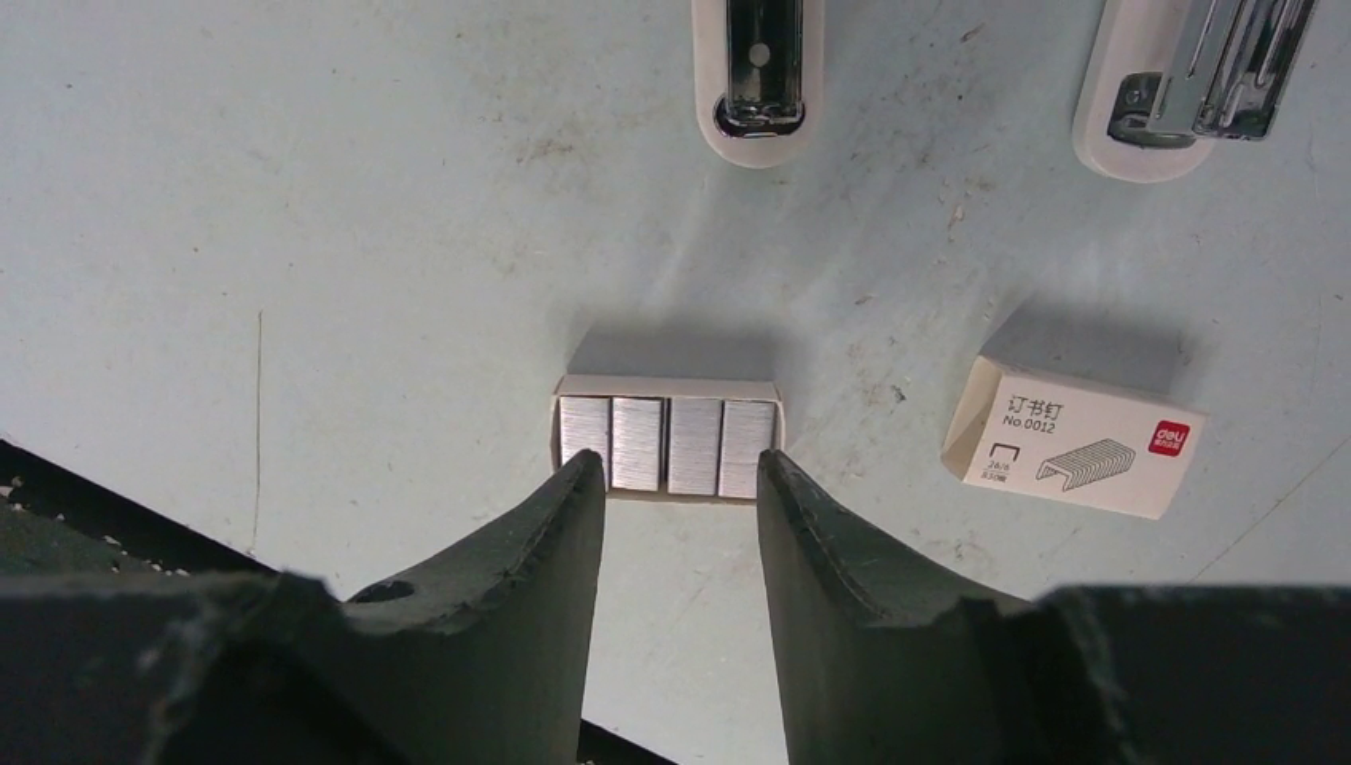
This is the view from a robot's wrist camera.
The small white cardboard box near column 1061, row 439 width in mm? Tell me briefly.
Answer:
Somewhere near 31 mm.
What's the biggest dimension of the small white cardboard box near column 1061, row 439 in mm? Tell me briefly.
Answer:
Estimated 56 mm.
Tell me the distance between the stapler near column 1194, row 56 and the small white cardboard box near column 1061, row 439. [mm] Tell me briefly.
Answer:
About 84 mm.
